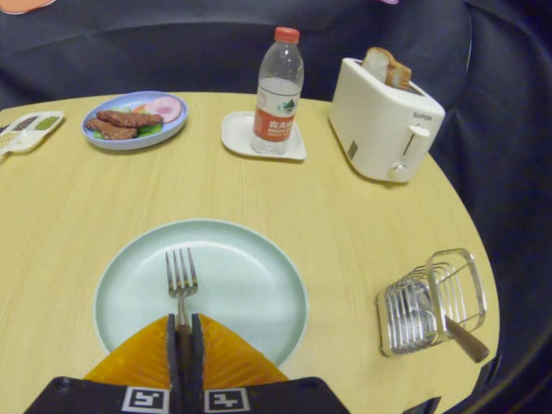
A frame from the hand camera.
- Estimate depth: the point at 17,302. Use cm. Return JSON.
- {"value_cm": 18.0}
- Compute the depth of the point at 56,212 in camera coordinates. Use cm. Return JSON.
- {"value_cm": 28.5}
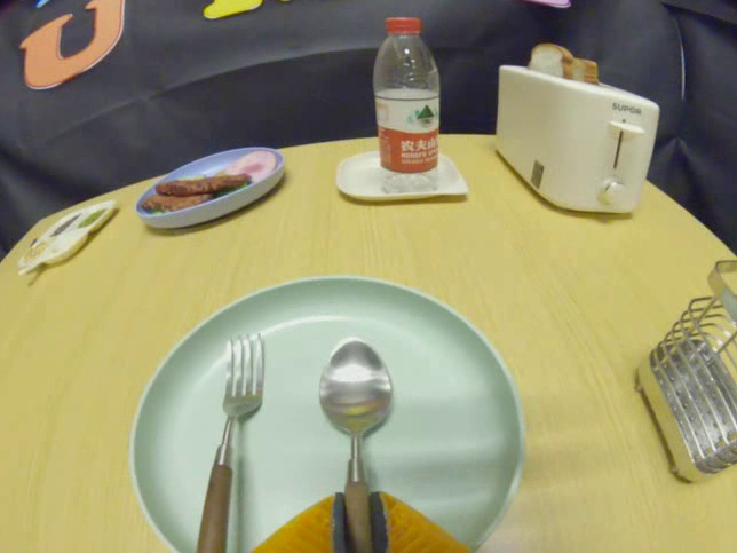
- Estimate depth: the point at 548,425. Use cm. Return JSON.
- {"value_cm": 17.3}
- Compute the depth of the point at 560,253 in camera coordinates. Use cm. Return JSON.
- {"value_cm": 30.4}
